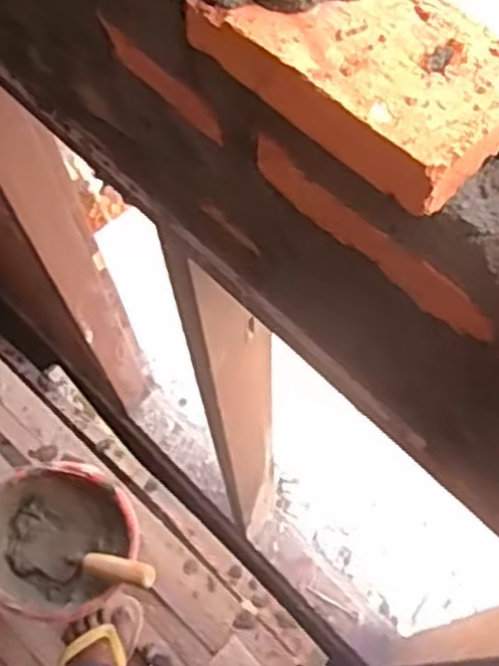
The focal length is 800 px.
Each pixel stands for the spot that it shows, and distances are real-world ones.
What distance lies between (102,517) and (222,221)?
0.88 m

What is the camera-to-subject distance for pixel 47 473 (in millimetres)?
1460

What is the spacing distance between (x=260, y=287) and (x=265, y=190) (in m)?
0.15

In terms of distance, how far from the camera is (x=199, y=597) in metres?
1.50

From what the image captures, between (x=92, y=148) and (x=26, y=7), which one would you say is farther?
(x=92, y=148)

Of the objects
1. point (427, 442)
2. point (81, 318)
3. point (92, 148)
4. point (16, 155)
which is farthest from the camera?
point (81, 318)

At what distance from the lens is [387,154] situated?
0.42m

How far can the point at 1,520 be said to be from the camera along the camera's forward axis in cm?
144.5

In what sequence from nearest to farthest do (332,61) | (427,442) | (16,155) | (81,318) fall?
(332,61)
(427,442)
(16,155)
(81,318)

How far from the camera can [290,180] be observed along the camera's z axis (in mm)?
523

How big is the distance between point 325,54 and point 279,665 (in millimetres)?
1276

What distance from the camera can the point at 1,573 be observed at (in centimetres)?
144.2

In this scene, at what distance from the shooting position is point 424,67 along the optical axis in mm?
427

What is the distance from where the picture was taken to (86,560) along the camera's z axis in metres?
1.38

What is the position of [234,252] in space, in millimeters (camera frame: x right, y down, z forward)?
(-14, -74, 723)

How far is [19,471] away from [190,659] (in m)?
0.44

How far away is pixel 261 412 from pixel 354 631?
1448 millimetres

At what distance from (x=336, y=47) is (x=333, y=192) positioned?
0.09 metres

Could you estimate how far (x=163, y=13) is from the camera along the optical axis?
1.641 feet

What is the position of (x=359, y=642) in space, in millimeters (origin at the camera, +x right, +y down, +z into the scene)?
(364, 1006, 2771)

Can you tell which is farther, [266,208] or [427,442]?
[427,442]

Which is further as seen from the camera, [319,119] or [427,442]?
[427,442]

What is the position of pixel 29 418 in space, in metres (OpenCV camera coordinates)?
(-0.447, 0.168, 1.663)
